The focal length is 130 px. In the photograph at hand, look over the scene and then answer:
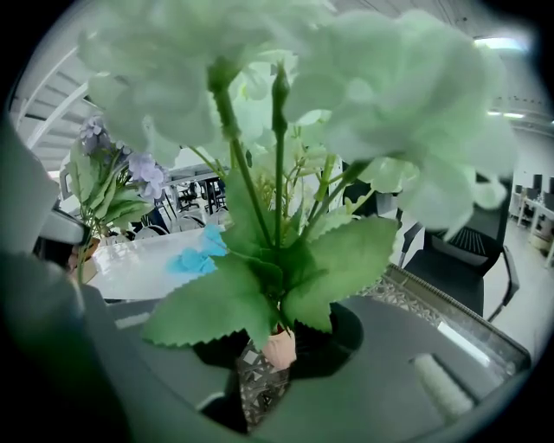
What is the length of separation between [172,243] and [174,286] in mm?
433

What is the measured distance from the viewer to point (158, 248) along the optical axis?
0.61 metres

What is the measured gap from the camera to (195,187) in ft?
11.30

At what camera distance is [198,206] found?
3.57 meters

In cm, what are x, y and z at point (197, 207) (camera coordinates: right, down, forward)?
(-236.5, -30.1, 354.1)

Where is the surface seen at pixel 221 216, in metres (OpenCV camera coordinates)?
(-0.451, -0.005, 1.001)

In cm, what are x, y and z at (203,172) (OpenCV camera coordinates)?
(-45.4, -27.6, 72.4)

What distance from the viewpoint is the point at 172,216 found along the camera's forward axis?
2764 mm

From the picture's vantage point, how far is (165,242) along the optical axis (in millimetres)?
686

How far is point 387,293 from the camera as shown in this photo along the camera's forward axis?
0.792 feet

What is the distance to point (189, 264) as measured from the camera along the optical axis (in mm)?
422

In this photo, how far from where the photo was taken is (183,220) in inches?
37.28

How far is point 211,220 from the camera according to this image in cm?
98.9
